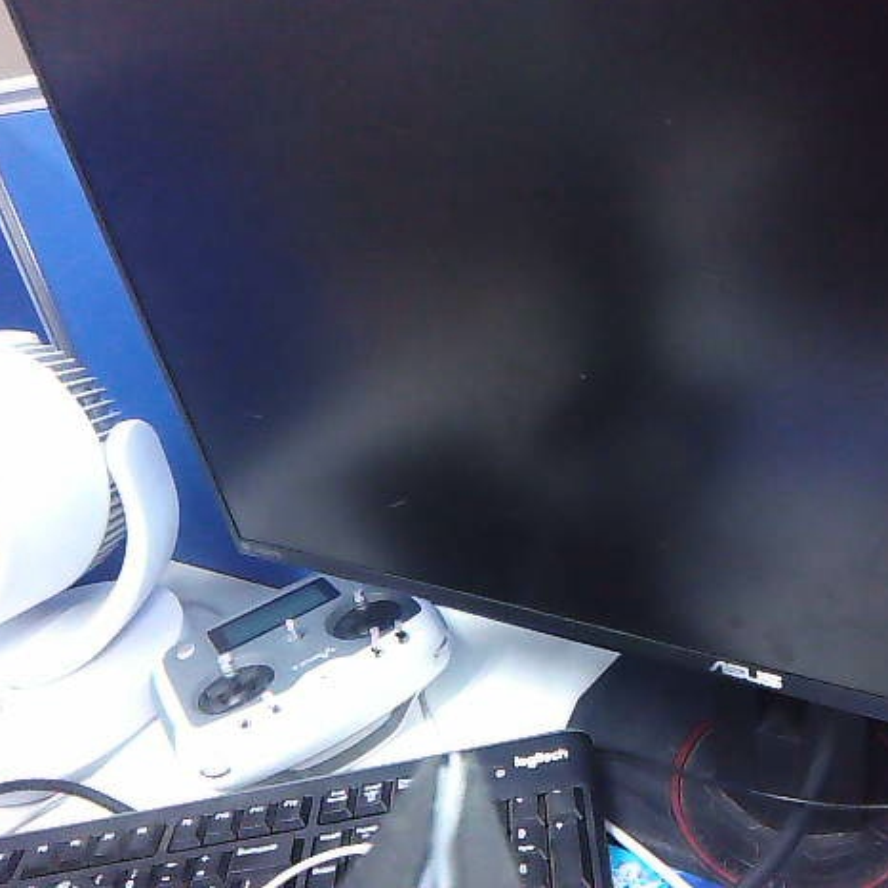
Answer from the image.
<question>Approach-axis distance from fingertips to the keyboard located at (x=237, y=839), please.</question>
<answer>About 214 millimetres along the axis.</answer>
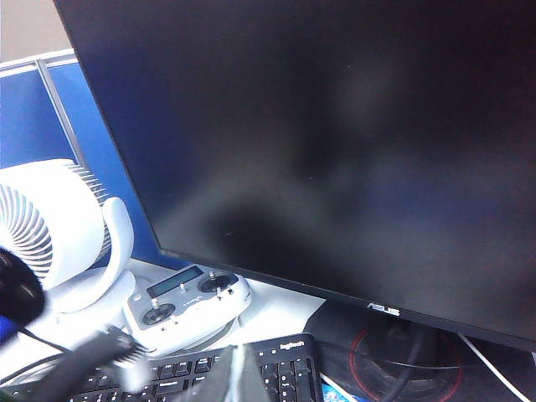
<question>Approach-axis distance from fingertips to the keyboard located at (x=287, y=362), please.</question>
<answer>About 221 millimetres along the axis.</answer>
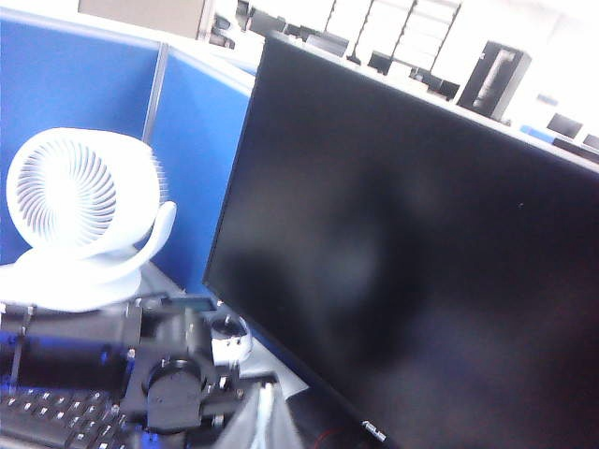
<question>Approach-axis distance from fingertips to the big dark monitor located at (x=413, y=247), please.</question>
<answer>About 283 millimetres along the axis.</answer>
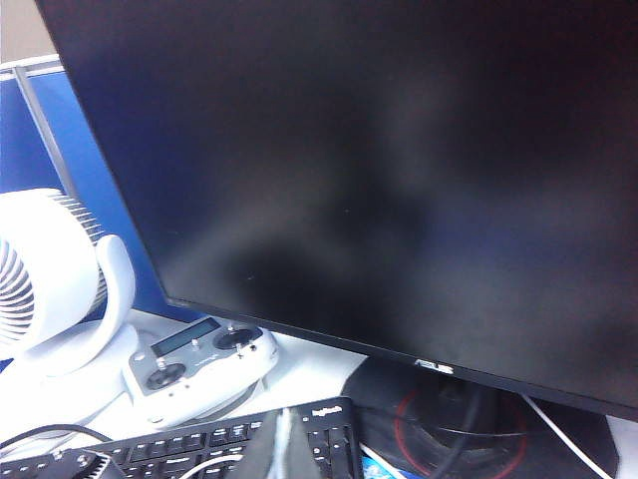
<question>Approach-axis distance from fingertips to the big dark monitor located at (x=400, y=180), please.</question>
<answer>About 195 millimetres along the axis.</answer>
